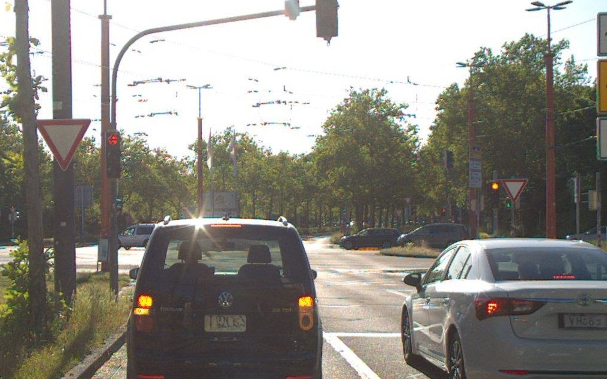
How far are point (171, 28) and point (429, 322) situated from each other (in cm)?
909

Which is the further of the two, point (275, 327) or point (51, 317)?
point (51, 317)

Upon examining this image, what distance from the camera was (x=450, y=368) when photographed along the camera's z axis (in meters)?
9.52

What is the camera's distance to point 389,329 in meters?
15.8

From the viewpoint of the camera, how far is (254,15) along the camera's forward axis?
57.6ft

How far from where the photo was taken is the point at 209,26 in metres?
17.8

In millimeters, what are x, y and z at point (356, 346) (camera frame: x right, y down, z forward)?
(702, 2011, 13000)

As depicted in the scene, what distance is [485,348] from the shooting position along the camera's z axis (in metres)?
8.53

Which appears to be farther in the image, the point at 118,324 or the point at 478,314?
the point at 118,324

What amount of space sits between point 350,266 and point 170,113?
13101 millimetres

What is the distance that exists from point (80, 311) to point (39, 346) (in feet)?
6.97

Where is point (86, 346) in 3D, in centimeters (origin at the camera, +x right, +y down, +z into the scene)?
(-256, 176, 1123)

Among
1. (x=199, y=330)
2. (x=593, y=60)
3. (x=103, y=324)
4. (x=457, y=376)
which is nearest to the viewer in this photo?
(x=199, y=330)

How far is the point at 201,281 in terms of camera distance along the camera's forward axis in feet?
31.7

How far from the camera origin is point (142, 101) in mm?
39543

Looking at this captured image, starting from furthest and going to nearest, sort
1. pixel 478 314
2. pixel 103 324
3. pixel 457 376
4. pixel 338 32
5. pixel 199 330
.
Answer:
1. pixel 338 32
2. pixel 103 324
3. pixel 457 376
4. pixel 478 314
5. pixel 199 330

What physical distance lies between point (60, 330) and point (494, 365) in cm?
580

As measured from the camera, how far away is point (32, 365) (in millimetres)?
9298

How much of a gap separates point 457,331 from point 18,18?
260 inches

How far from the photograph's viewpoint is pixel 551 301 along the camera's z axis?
8234mm

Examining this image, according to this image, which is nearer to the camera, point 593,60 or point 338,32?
point 338,32

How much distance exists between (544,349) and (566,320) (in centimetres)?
33

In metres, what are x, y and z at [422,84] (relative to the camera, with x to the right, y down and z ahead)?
(4.21, -3.55, 35.07)
